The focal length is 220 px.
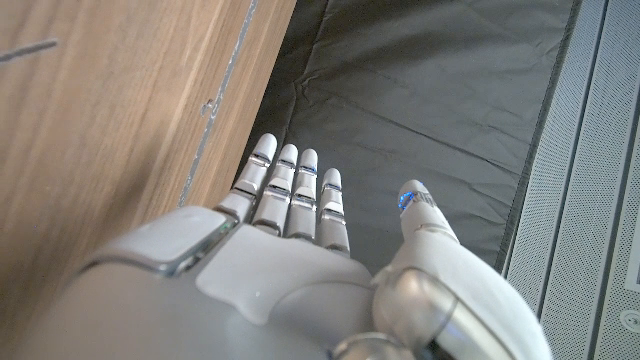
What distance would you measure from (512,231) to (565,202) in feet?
2.76

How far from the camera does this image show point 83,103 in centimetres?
10.8

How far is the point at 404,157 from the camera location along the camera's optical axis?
0.63 m

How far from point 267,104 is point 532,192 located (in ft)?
4.67

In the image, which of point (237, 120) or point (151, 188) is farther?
point (237, 120)

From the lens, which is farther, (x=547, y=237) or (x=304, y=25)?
(x=547, y=237)

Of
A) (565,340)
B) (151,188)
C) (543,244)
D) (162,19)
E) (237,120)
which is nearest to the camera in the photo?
(162,19)

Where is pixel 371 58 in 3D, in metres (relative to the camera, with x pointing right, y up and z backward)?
(0.134, 0.336, -0.624)

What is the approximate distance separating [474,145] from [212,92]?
0.73m

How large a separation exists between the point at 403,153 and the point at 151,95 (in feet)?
1.93

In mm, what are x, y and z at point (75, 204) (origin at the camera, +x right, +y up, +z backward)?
(-137, -8, -123)

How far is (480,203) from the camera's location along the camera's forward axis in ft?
2.27

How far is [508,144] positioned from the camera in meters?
0.71

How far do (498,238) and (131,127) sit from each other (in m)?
0.91

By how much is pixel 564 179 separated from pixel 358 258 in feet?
4.54

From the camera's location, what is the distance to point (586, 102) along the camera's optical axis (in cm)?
126.1

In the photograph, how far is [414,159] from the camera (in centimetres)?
63.5

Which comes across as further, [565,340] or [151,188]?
[565,340]

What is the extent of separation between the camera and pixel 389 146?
0.62 metres

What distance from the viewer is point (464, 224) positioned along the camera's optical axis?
0.68 metres

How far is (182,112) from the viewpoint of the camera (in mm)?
202

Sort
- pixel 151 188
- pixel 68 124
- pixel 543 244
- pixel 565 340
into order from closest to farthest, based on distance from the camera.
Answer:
pixel 68 124, pixel 151 188, pixel 565 340, pixel 543 244

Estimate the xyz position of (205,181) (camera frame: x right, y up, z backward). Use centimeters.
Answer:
(-17.4, 0.9, -32.6)
